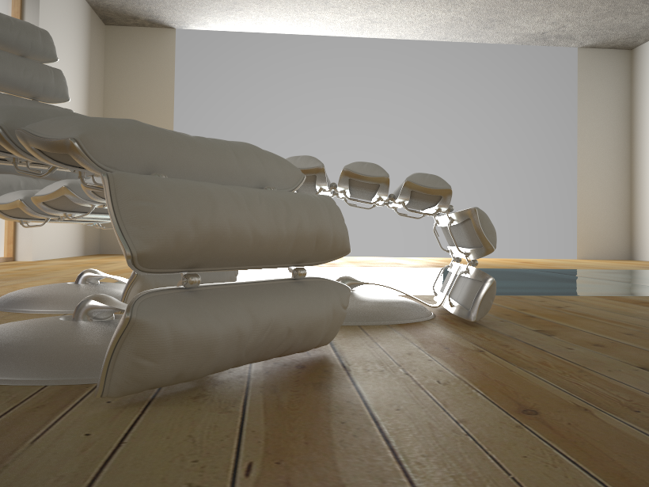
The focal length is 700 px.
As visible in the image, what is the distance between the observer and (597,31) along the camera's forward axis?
728cm

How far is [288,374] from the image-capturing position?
113 centimetres

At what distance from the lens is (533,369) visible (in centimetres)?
119

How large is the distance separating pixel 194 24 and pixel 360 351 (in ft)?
22.1

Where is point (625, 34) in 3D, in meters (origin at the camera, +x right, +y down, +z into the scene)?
(3.25, -2.26, 7.37)

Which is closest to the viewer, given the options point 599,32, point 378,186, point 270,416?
point 270,416

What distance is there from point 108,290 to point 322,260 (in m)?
1.03

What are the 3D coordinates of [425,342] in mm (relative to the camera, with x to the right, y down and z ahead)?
(214, 209, 1490)

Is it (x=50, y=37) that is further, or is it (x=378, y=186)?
(x=50, y=37)

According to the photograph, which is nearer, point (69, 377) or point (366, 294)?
point (69, 377)

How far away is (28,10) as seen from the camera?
5.42 metres

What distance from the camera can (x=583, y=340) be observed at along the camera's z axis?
1.53 m

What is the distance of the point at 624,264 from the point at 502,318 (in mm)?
5187

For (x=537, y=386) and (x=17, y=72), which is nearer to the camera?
(x=537, y=386)

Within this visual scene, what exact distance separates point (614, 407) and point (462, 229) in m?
0.92

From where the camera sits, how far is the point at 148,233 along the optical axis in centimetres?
89

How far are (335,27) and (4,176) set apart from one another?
579cm

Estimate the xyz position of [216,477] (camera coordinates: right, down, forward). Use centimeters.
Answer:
(-10, 21, 65)

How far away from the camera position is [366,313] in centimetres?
180

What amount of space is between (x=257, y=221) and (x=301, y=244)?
5.3 inches

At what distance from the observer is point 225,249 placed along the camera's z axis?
1.02 metres

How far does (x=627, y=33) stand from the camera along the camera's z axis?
7.34m

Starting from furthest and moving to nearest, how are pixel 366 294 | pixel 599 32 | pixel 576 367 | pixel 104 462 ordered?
pixel 599 32 > pixel 366 294 > pixel 576 367 > pixel 104 462
